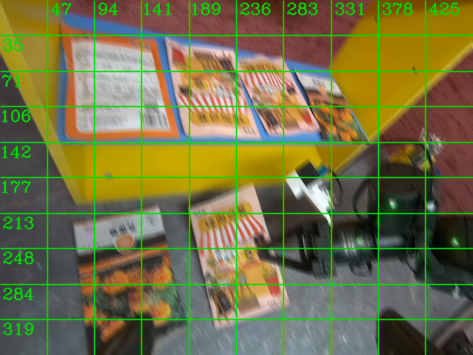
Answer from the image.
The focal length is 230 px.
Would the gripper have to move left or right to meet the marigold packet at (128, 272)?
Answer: left
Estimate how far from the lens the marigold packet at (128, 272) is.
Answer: 12.9 in
